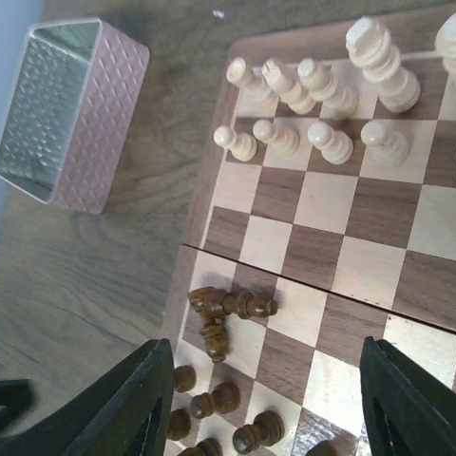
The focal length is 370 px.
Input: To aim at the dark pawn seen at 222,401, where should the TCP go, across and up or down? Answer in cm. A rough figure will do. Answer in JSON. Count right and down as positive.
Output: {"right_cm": -2, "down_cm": 10}
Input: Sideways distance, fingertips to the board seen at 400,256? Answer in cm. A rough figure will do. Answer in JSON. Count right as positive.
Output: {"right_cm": 6}
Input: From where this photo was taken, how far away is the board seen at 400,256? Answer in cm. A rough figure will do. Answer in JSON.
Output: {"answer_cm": 17}
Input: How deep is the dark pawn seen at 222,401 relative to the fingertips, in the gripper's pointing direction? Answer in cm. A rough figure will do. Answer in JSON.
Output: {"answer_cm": 7}
